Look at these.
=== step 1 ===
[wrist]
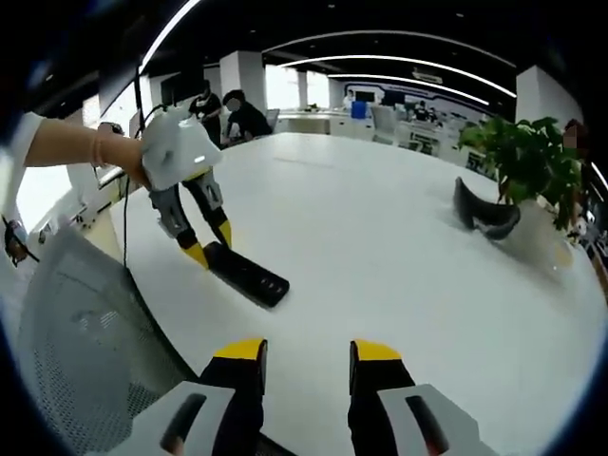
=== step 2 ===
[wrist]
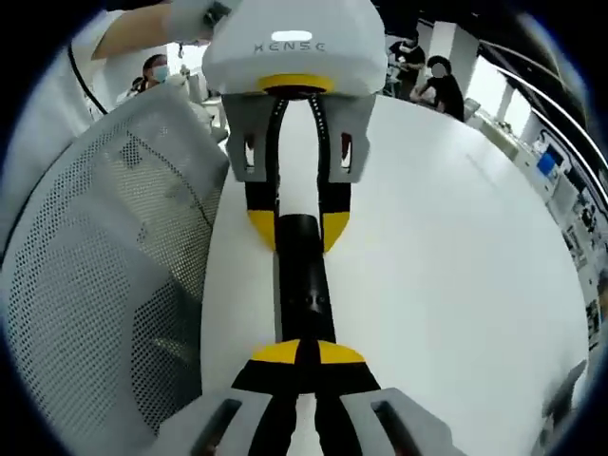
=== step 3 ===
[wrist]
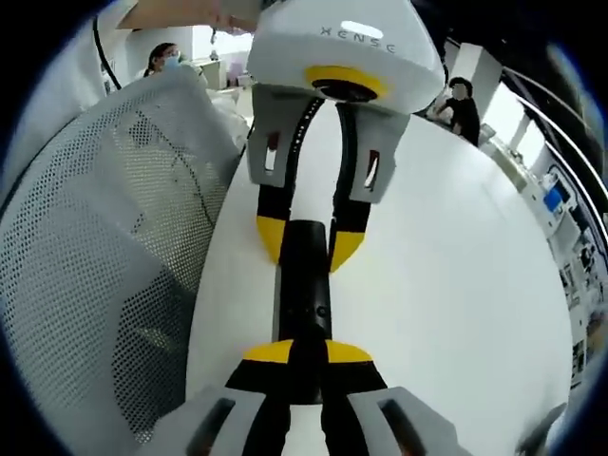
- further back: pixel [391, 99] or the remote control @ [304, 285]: The remote control @ [304, 285]
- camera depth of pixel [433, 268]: 0.19 m
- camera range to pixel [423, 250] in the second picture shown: 0.19 m
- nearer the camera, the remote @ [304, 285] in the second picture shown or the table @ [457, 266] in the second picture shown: The remote
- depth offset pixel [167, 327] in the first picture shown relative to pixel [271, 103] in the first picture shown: -3.76 m
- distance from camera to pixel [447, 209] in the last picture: 0.26 m
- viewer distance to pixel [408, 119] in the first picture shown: 3.58 m
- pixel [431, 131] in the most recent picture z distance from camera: 0.54 m
